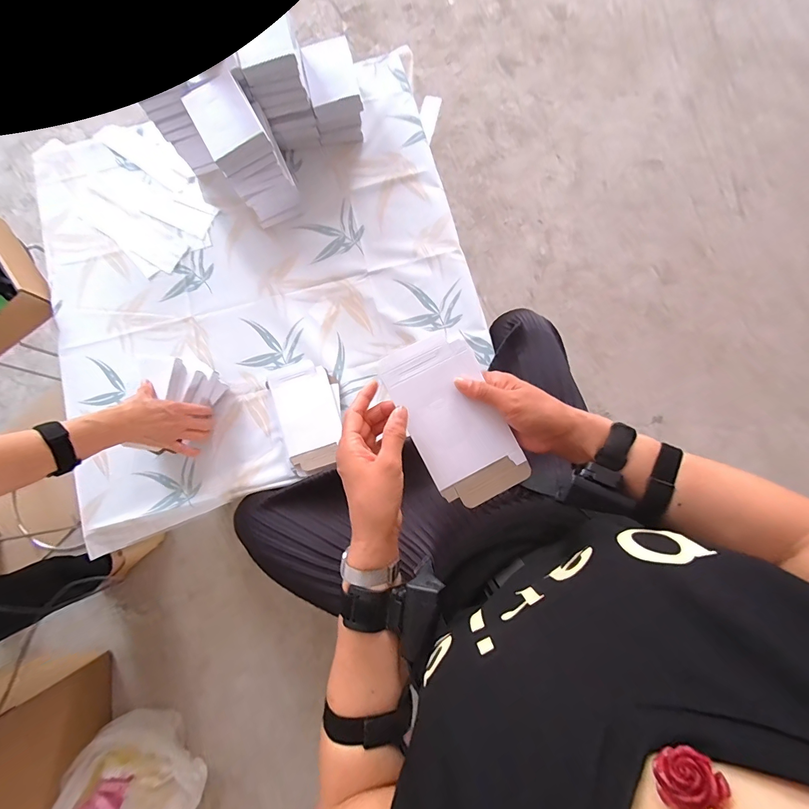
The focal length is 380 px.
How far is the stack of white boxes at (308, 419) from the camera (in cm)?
67.6
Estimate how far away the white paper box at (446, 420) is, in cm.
42.0
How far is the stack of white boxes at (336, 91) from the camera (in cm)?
73.8
